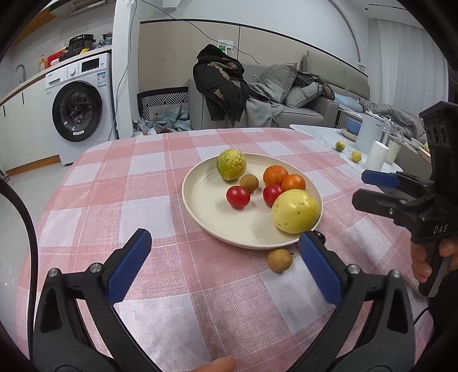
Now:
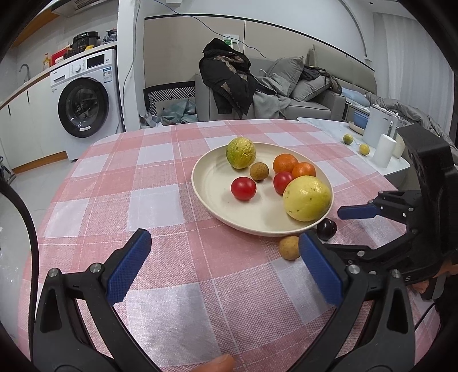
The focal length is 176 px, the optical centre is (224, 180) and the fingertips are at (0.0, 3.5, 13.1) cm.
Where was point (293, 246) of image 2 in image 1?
[281, 259]
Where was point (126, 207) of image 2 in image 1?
[118, 218]
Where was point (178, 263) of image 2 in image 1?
[169, 275]
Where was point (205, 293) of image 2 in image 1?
[196, 304]
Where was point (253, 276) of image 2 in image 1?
[242, 287]
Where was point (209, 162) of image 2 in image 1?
[200, 174]
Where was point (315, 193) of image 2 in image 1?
[303, 207]
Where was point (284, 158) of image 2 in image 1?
[275, 169]
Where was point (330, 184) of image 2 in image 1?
[319, 195]
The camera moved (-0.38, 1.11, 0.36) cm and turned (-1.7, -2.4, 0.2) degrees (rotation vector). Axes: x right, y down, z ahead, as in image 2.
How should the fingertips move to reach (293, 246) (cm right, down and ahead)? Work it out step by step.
Same point in image 1: (281, 259)
Lens distortion: too large to triangulate
Depth by eye ≈ 17.2 cm
Right of the camera ≈ 7.6 cm
Down from the camera ≈ 7.2 cm
Offset = (right, down, depth) − fingertips = (7.6, 7.2, 17.2) − (0.0, 3.5, 13.1) = (7.6, 3.7, 4.1) cm
Between the fingers? no
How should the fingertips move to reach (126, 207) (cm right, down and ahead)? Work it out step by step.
Same point in image 1: (118, 218)
Lens distortion: too large to triangulate
Depth by eye ≈ 24.4 cm
Right of the camera ≈ -15.3 cm
Down from the camera ≈ 4.2 cm
Offset = (right, down, depth) − fingertips = (-15.3, 4.2, 24.4) − (0.0, 3.5, 13.1) = (-15.3, 0.7, 11.3) cm
Between the fingers? no
